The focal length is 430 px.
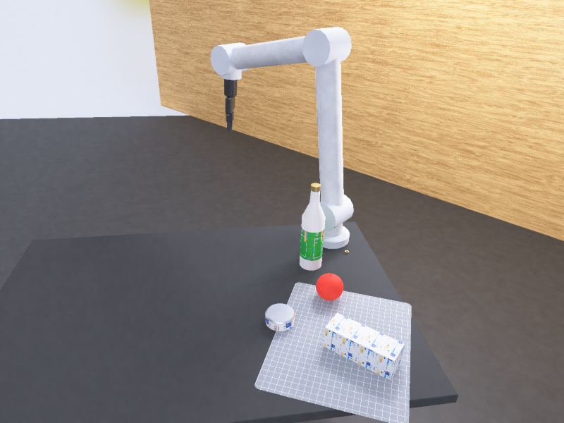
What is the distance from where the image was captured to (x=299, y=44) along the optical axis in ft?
4.473

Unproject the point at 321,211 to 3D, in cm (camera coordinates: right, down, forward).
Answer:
(12.5, 0.1, 136.7)

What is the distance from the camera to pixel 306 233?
1.389 metres

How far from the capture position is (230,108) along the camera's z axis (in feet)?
5.577

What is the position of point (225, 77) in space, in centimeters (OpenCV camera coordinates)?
(-21.5, -51.2, 164.5)

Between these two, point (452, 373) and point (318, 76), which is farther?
point (452, 373)

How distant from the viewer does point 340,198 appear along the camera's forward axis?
4.962 ft

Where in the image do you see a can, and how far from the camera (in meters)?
[280, 317], 1.197 meters

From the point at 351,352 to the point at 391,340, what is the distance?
0.350ft

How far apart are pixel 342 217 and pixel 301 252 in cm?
20.6

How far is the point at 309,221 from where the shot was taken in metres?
1.364

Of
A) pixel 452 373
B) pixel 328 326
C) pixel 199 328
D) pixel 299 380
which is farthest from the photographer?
pixel 452 373

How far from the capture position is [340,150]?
1.449 metres

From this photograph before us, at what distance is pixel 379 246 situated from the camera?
9.392 feet

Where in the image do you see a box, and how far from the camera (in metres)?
[363,345], 1.069 metres

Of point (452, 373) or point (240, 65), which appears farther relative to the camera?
point (452, 373)

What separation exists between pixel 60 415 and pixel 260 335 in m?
0.502

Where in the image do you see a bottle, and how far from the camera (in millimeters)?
(312, 232), 1378 millimeters

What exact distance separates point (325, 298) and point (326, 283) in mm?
50

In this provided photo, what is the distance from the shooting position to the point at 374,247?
2.854 metres
